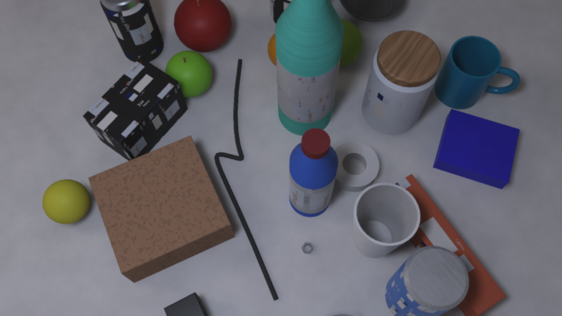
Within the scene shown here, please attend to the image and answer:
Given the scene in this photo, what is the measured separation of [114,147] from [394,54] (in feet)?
1.25

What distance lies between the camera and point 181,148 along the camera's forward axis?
671 millimetres

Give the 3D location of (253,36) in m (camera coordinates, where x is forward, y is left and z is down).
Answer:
(0.810, 0.043, -0.185)

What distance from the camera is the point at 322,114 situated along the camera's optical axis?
2.284 ft

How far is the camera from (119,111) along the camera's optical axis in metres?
0.67

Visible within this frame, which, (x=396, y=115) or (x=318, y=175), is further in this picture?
(x=396, y=115)

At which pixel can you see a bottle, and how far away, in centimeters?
[312,173], 57.2 centimeters

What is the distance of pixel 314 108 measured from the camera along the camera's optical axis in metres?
0.67

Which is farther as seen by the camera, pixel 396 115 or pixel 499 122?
pixel 499 122

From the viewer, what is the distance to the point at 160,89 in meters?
0.69

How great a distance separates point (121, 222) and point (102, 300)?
10.4 cm

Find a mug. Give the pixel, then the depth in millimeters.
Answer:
(473,63), 751 millimeters

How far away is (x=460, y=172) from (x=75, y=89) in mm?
554

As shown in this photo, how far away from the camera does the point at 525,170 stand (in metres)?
0.71

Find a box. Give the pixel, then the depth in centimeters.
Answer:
(160,209), 63.9 centimeters

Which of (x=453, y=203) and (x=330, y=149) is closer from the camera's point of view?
(x=330, y=149)

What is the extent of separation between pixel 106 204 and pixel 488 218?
18.98 inches

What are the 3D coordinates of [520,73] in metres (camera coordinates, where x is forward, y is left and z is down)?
(0.777, -0.350, -0.124)

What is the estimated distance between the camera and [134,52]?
761mm

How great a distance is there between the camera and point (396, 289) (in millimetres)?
577
